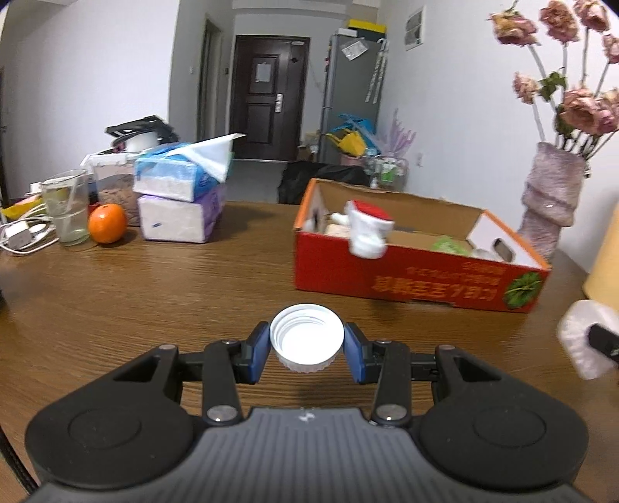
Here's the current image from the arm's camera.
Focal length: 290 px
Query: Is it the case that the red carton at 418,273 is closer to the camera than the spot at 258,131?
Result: yes
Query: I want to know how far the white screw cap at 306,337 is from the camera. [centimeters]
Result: 14.5
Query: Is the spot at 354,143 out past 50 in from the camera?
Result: yes
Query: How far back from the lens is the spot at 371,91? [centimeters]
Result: 259.8
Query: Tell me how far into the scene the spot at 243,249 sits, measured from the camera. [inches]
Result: 15.5
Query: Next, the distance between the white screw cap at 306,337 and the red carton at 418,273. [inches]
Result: 7.7
